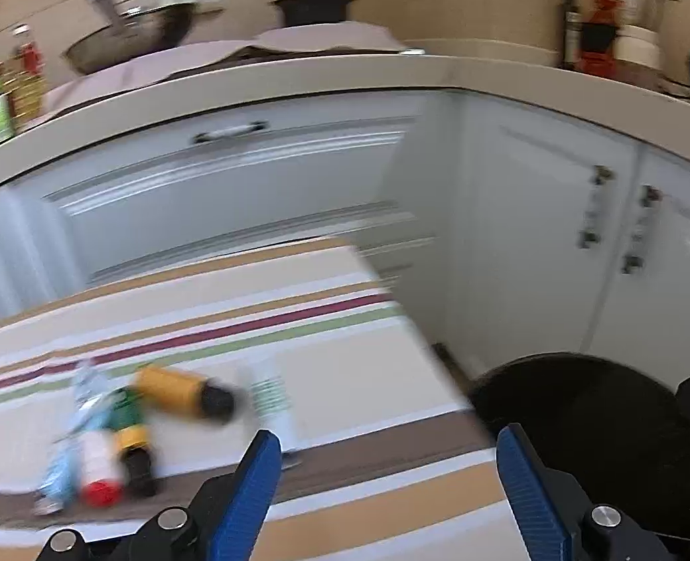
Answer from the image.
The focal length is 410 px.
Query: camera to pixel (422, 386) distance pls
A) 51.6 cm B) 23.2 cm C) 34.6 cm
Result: B)
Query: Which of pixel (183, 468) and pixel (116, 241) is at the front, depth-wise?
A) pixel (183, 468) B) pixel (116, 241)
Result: A)
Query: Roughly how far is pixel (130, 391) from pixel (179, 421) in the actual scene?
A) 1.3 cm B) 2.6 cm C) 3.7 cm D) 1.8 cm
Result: C)
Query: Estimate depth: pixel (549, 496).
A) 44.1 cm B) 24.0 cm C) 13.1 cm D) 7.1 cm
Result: D)
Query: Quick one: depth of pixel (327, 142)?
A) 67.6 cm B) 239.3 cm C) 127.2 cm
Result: A)
